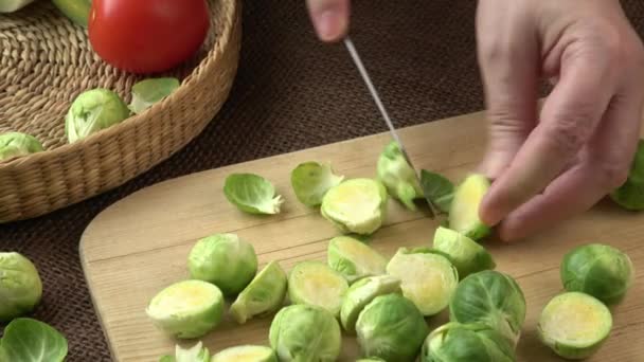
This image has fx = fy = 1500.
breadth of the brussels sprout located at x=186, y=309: 1.1 inches
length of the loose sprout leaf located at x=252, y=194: 1.2 inches
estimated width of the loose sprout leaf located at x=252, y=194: 0.8 inches
